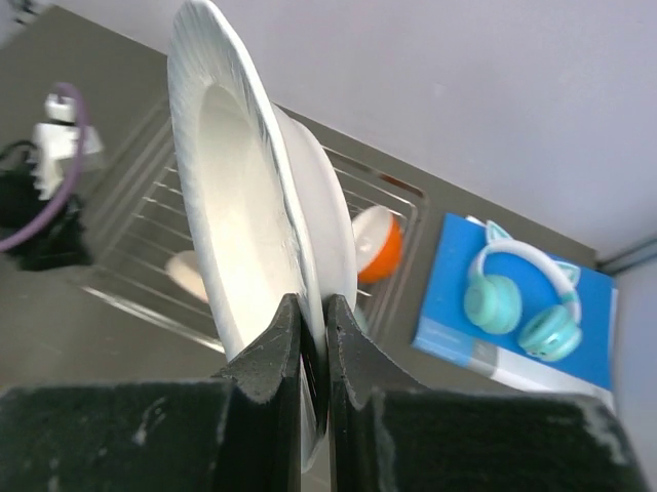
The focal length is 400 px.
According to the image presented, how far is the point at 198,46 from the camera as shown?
16.9 centimetres

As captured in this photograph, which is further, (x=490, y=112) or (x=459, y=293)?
(x=459, y=293)

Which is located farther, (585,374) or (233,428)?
(585,374)

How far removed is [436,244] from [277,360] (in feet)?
2.013

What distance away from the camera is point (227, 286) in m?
0.254

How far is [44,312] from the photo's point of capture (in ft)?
1.734

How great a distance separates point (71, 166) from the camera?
0.390m

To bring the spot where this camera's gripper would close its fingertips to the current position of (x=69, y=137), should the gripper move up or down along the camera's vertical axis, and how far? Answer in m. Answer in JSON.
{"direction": "up", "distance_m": 0.129}

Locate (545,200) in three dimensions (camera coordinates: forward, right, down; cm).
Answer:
(67.2, 36.6, -8.3)

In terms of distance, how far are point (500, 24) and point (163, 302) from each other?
55.8 cm

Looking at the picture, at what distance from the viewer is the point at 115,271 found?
1.854ft

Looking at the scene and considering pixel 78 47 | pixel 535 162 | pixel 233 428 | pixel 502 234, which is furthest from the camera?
pixel 78 47

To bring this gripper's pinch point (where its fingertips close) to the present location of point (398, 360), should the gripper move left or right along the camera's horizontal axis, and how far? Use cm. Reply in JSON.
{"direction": "right", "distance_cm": 10.5}

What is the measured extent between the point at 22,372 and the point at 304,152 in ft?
1.792

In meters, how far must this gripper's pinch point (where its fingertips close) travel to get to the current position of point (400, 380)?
0.077

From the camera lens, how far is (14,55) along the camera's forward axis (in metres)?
0.682

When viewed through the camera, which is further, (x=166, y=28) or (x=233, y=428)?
(x=166, y=28)

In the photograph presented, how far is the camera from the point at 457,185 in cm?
72.5

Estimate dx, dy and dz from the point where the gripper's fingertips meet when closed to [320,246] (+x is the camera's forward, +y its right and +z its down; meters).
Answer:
(-0.015, 0.001, -0.021)

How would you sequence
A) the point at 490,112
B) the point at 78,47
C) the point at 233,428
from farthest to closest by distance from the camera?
the point at 78,47
the point at 490,112
the point at 233,428

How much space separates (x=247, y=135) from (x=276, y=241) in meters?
0.057

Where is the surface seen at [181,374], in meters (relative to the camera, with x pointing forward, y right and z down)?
(0.526, -0.193, 0.165)

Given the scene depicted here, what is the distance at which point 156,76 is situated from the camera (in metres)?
0.713

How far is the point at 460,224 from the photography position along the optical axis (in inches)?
26.86

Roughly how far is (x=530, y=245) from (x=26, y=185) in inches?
28.49

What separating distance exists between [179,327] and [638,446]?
63.9 centimetres

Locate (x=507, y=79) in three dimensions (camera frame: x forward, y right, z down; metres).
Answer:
(0.524, 0.236, -0.224)
